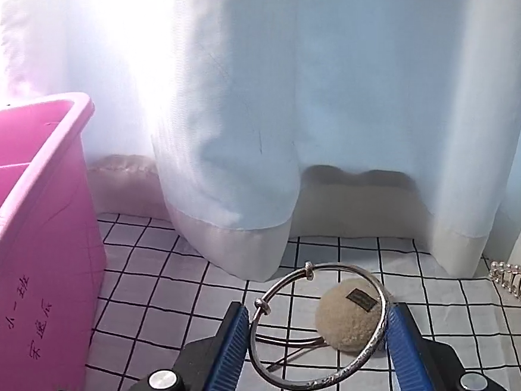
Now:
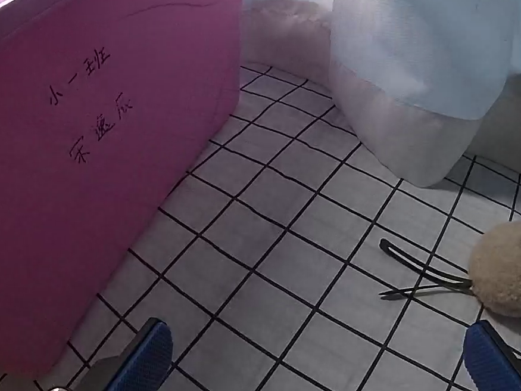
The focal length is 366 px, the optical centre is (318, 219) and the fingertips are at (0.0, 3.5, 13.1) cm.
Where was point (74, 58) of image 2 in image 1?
[12, 291]
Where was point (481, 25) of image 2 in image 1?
[268, 159]
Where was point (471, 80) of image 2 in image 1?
[272, 197]
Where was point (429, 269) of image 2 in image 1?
[289, 340]
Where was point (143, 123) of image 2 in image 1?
[59, 311]
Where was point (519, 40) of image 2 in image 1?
[302, 144]
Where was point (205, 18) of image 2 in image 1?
[71, 210]
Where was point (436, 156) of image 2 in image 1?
[266, 256]
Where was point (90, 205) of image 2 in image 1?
[50, 383]
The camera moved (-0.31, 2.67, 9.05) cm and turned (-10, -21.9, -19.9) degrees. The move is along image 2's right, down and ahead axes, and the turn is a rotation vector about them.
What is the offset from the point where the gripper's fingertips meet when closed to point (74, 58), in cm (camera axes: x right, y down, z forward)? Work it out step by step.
Same point in image 1: (12, 291)
Lens distortion: too large to triangulate
Depth: about 11.7 cm
Right of the camera: about -10.2 cm
Down from the camera: about -6.8 cm
Offset = (right, down, depth) - fingertips = (-10.2, -6.8, 11.7) - (0.0, 3.5, 13.1) = (-10.2, -10.3, -1.4) cm
Between the fingers? no
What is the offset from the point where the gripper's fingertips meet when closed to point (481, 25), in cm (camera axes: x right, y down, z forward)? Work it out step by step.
Same point in image 1: (268, 159)
Lens distortion: too large to triangulate
Depth: about 18.3 cm
Right of the camera: about 9.9 cm
Down from the camera: about -11.7 cm
Offset = (right, down, depth) - fingertips = (9.9, -11.7, 18.3) - (0.0, 3.5, 13.1) = (9.9, -15.2, 5.2) cm
Between the fingers? no
